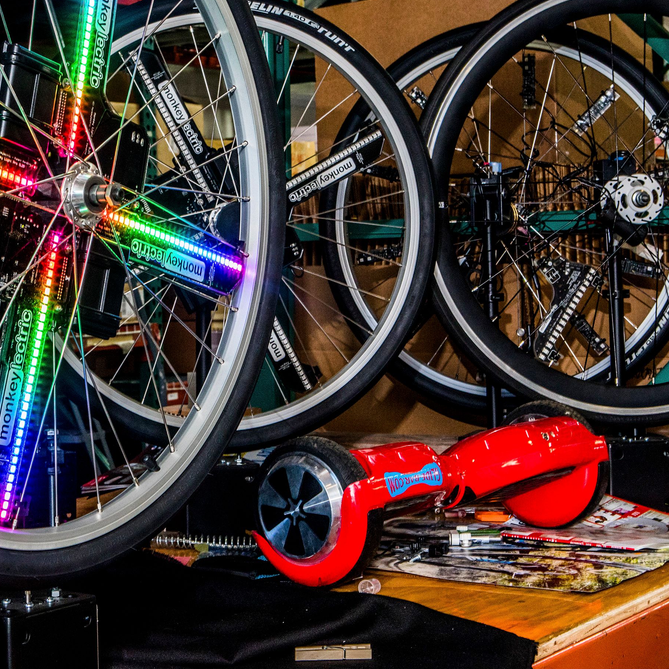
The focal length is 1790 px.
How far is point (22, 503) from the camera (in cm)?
166.0
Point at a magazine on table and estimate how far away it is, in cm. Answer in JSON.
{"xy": [628, 531], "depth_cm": 213.2}
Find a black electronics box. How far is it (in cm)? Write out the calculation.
Location: (222, 500)
Edge pixels: (187, 535), (259, 463)
Size in pixels = √((259 - 187)² + (535 - 463)²) = 102 px
Physical size ≈ 11.7 cm
Distance from the camera = focal length · physical size / size in pixels = 1790 · 11.7 / 102 = 205.3 cm
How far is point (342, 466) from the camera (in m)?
1.847
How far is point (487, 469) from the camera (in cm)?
197.7
